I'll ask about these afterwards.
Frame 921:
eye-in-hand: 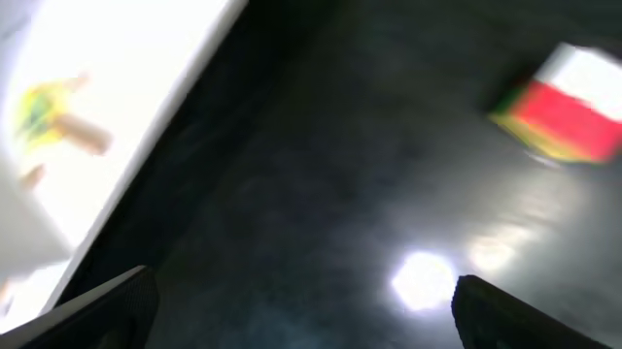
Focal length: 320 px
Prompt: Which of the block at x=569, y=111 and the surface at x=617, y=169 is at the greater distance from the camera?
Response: surface at x=617, y=169

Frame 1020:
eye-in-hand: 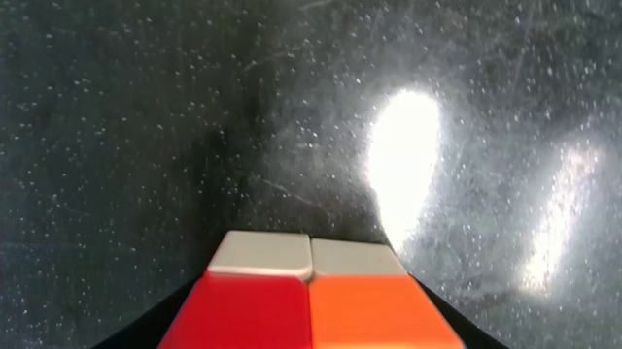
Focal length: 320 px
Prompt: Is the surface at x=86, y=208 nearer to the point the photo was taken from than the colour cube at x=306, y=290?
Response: No.

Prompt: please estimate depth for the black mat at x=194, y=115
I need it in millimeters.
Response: 97

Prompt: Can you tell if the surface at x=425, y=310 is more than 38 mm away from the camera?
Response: Yes.

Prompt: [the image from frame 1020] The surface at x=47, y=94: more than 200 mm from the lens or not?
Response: No.

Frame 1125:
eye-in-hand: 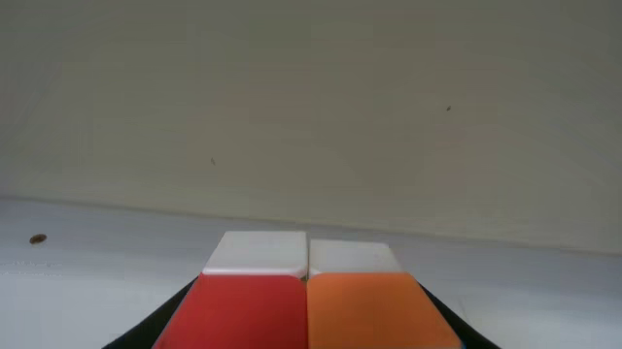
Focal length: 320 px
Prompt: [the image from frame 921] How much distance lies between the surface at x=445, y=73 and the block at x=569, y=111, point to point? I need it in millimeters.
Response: 91

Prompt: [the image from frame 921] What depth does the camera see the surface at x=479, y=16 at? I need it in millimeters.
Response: 243

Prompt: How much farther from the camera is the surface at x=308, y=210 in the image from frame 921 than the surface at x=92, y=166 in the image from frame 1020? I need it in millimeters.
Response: 196

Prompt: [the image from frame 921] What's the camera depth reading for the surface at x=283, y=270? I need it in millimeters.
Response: 307

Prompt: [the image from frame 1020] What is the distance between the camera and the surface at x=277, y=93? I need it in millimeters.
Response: 98

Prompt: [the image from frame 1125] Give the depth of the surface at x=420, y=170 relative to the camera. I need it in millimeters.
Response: 241

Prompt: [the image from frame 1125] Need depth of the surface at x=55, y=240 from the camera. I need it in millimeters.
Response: 215

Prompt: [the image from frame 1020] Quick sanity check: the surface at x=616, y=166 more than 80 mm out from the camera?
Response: Yes.

